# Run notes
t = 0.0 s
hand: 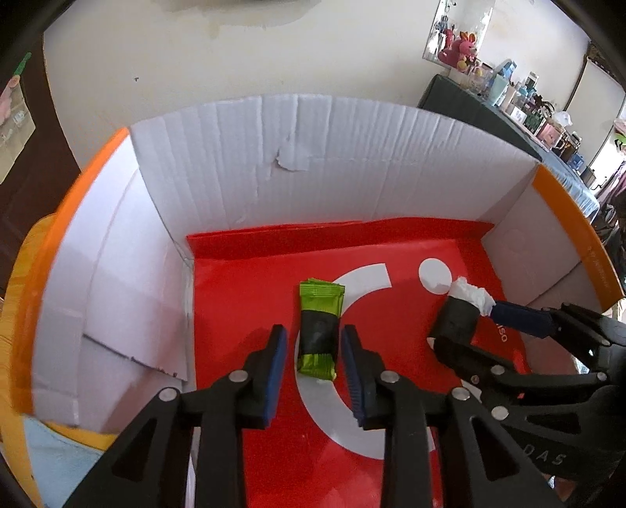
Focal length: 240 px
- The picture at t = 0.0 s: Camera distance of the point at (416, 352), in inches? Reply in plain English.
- Depth: 5.8 inches.
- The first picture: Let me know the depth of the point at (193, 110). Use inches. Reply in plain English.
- 3.2 inches from the camera.
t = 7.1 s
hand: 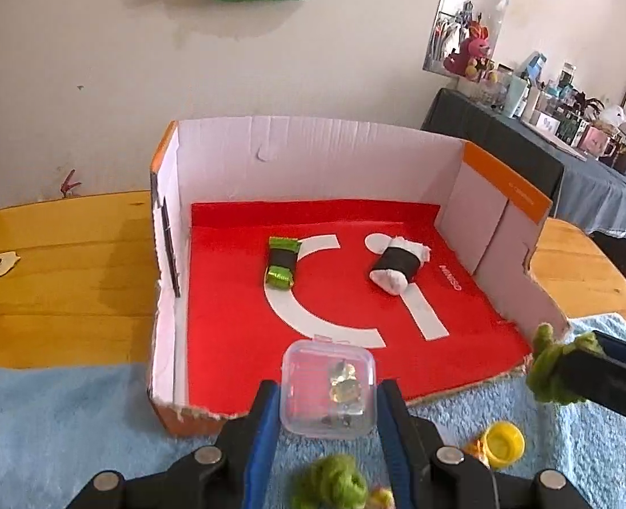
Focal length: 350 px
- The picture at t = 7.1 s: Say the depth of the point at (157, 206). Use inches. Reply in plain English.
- Roughly 7.3 inches.
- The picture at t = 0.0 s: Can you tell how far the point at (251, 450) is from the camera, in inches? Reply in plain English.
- Looks like 4.2 inches.
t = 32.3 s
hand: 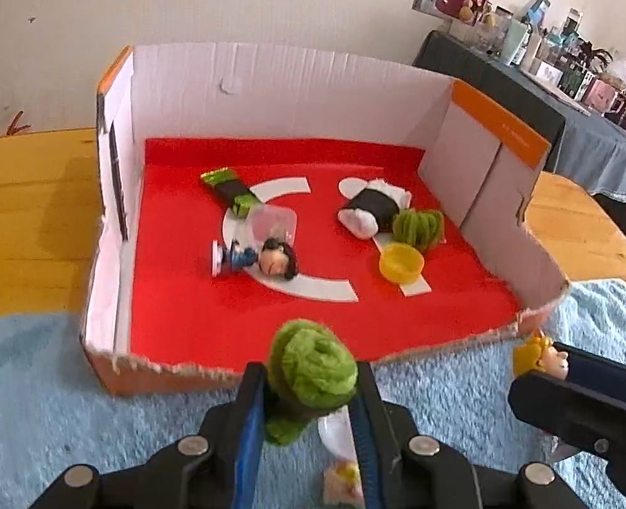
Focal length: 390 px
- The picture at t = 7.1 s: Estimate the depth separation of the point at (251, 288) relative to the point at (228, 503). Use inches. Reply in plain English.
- Roughly 8.2 inches.
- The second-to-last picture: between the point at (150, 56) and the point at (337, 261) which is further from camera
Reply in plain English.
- That's the point at (150, 56).
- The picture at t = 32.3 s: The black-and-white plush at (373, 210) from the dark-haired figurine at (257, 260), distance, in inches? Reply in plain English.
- Just about 4.1 inches.
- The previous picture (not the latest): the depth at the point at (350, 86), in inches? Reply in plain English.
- It's 45.8 inches away.
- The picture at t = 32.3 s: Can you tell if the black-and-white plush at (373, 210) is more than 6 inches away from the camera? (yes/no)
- yes
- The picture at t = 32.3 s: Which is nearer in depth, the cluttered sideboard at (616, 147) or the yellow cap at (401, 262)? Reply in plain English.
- Pretty sure it's the yellow cap.
